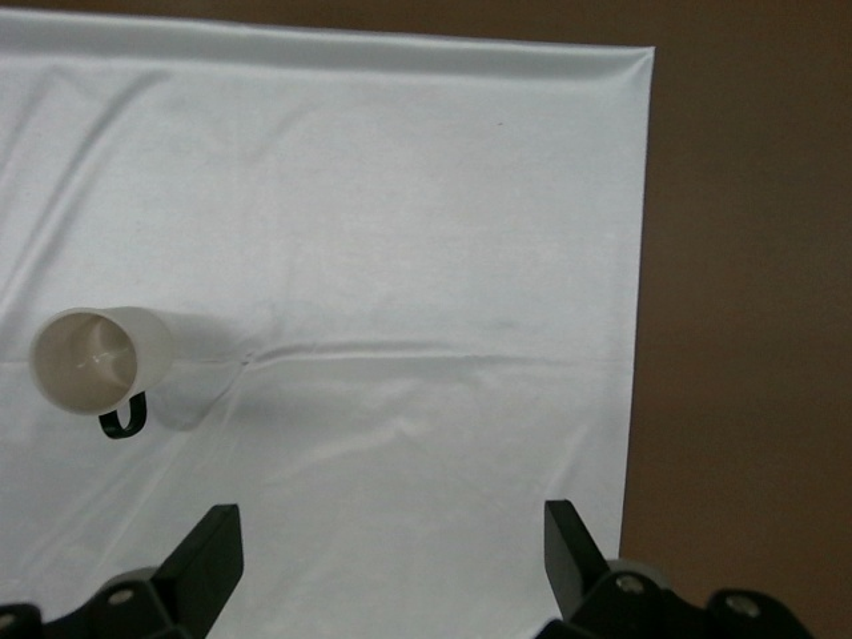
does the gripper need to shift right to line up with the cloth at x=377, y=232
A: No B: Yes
A
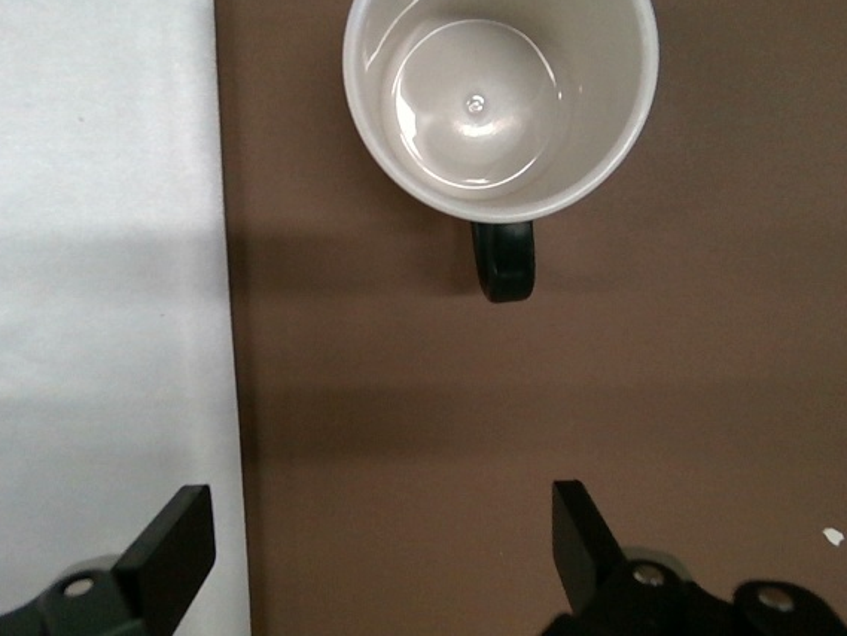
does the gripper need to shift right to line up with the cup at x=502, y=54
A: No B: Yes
B
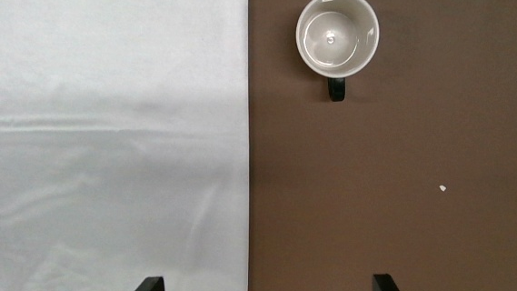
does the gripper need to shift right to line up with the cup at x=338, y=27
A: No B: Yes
B
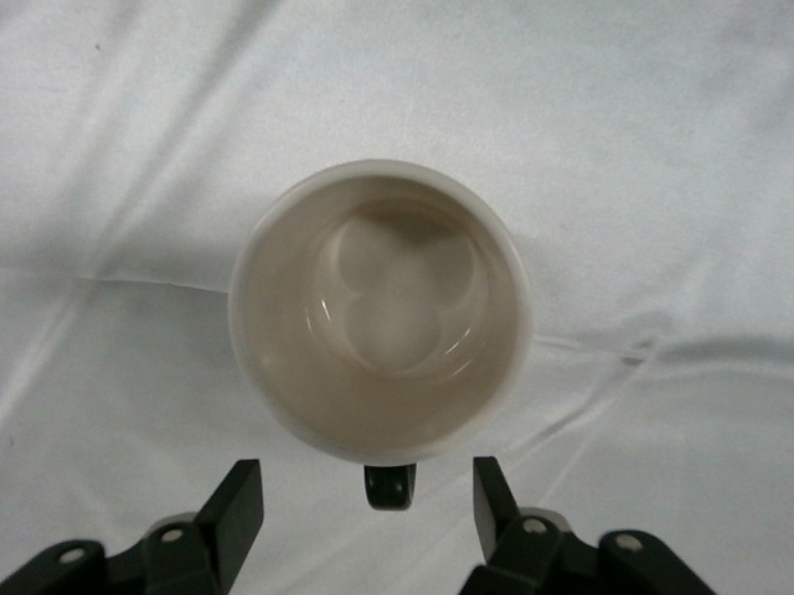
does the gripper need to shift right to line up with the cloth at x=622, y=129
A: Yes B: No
A
